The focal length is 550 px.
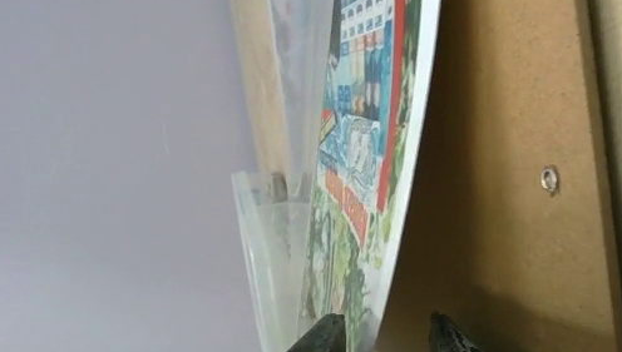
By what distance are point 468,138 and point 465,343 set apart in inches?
1.91

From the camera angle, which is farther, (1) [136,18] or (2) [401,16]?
(1) [136,18]

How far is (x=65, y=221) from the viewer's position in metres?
0.760

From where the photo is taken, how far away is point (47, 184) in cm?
75.5

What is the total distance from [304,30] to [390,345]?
163mm

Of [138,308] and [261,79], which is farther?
[138,308]

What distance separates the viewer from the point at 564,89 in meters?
0.089

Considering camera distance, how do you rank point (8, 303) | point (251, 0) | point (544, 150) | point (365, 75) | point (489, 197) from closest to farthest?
point (544, 150), point (489, 197), point (365, 75), point (251, 0), point (8, 303)

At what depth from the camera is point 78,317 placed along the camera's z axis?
76.5 centimetres

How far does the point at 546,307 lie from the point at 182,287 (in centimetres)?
73.1

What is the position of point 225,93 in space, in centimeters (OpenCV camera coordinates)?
(-11.4, -11.1, 78.7)

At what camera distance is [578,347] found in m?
0.093

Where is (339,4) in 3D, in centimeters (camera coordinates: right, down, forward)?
(1.2, -6.4, 21.4)

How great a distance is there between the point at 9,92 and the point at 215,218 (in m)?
0.291

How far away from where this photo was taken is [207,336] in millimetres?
793

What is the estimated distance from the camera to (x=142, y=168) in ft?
2.538

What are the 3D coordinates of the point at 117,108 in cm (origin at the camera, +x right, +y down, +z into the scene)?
(-24.9, -8.6, 76.6)

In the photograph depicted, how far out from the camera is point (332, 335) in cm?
11.8

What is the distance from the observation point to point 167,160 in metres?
0.778

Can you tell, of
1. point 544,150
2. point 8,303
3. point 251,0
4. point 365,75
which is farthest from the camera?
point 8,303

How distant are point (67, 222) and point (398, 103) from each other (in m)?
0.710

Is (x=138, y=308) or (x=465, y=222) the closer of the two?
(x=465, y=222)
